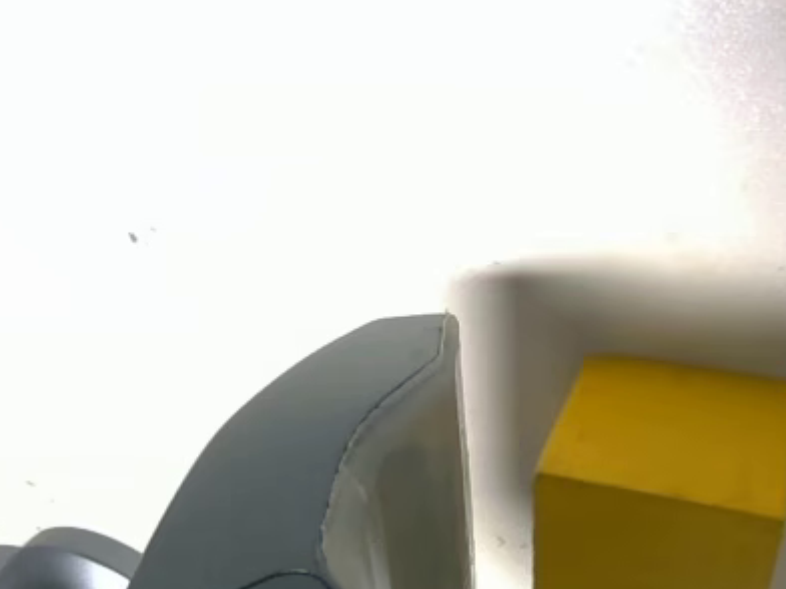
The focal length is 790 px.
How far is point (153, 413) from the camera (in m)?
0.227
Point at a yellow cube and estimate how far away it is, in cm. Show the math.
Position in the image: (662, 477)
Edge pixels: (536, 476), (783, 527)
Apparent span = sqrt((783 - 536)^2 + (527 - 476)^2) = 252 px
Physical span: about 3.9 cm
Distance = focal length * physical span / apparent span = 790 * 3.9 / 252 = 12.2 cm
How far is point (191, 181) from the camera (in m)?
0.175
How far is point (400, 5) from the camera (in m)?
0.137
